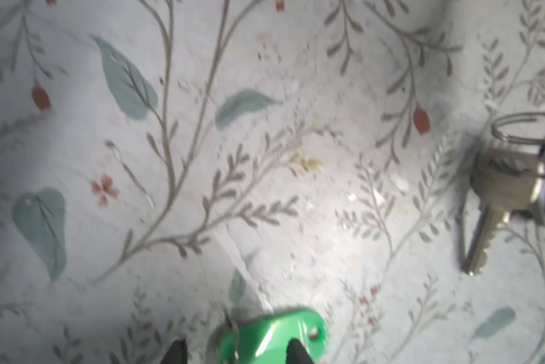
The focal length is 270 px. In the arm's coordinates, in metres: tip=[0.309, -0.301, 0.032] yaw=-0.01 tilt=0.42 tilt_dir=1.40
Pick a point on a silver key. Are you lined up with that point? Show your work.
Silver key: pixel (492, 207)
Where the gripper would land: (229, 334)
Error right in the picture ≈ 0.114 m
Error up in the picture ≈ 0.048 m
Picture right, in the arm's axes = (cos(yaw), sin(yaw)) = (cos(-0.01), sin(-0.01)) = (1.000, -0.010)
Picture up, in the arm's axes = (-sin(yaw), cos(yaw)) = (0.010, 1.000)
Move = error right * picture right + error up * picture up = 0.114 * (1.000, -0.010) + 0.048 * (0.010, 1.000) = (0.114, 0.047) m
Target = tip + move = (0.309, -0.301) + (0.114, 0.047) = (0.423, -0.254) m
Length of the move = sqrt(0.114^2 + 0.047^2) = 0.123 m
Lined up (within 0.02 m)? 0.123 >= 0.02, so no
